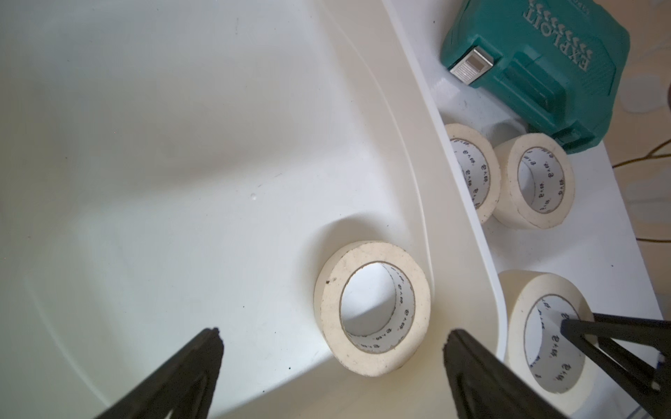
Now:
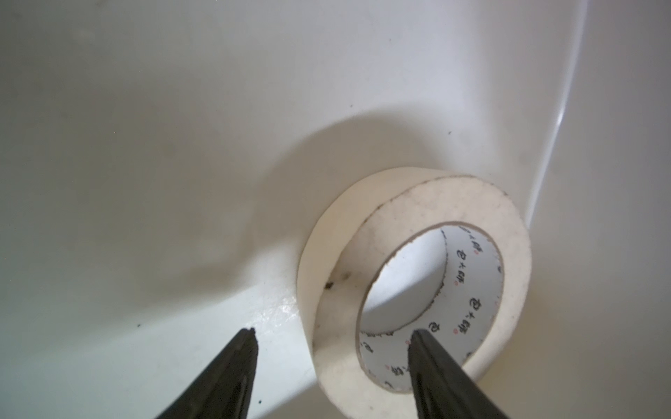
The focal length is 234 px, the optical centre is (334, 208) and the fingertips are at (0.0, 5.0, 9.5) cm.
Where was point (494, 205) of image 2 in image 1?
[400, 255]
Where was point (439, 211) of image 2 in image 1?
[373, 255]
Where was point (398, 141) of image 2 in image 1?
[361, 229]
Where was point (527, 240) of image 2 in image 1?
[423, 274]
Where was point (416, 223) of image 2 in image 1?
[363, 260]
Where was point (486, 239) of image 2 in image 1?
[400, 271]
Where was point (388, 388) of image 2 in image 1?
[356, 345]
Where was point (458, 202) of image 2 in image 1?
[382, 252]
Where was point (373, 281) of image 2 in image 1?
[346, 284]
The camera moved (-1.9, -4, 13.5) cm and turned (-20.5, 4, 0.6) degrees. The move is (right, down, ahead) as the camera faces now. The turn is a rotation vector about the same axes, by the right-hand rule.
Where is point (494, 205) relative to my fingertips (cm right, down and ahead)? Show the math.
Match in image 1: (400, 255)
Lens distortion: small
With the camera's turn undone = (400, 255) rotated by (20.5, -4, -0.6) degrees = (382, 170)
Parallax in x = 382 - 494 = -112 px
Pixels from centre = 382 - 334 = 48 px
Depth = (focal length × move right - pixels from centre × move ahead) / parallax = (234 × (-1.9) - 48 × 13.5) / (-112) = (-444.6 - 648) / (-112) = -1092.6 / (-112) = 9.8 cm
Right of the camera = (x - centre x) × depth / focal length = (494 - 334) × 9.8 / 234 = 6.7 cm
Down from the camera = (y - centre y) × depth / focal length = (205 - 208) × 9.8 / 234 = -0.1 cm
From the fingertips = (right, down, depth) - fingertips = (6.7, -0.1, 9.8) - (0.0, 5.0, 9.5) = (6.7, -5.1, 0.3) cm
Between the fingers? no
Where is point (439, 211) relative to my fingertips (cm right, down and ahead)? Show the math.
Match in image 1: (373, 255)
Lens distortion: small
With the camera's turn undone = (373, 255) rotated by (20.5, -4, -0.6) degrees = (356, 170)
Parallax in x = 356 - 439 = -83 px
Pixels from centre = 356 - 334 = 22 px
Depth = (focal length × move right - pixels from centre × move ahead) / parallax = (234 × (-1.9) - 22 × 13.5) / (-83) = (-444.6 - 297) / (-83) = -741.6 / (-83) = 8.9 cm
Right of the camera = (x - centre x) × depth / focal length = (439 - 334) × 8.9 / 234 = 4.0 cm
Down from the camera = (y - centre y) × depth / focal length = (211 - 208) × 8.9 / 234 = 0.1 cm
From the fingertips = (right, down, depth) - fingertips = (4.0, 0.1, 8.9) - (0.0, 5.0, 9.5) = (4.0, -4.9, -0.6) cm
Between the fingers? no
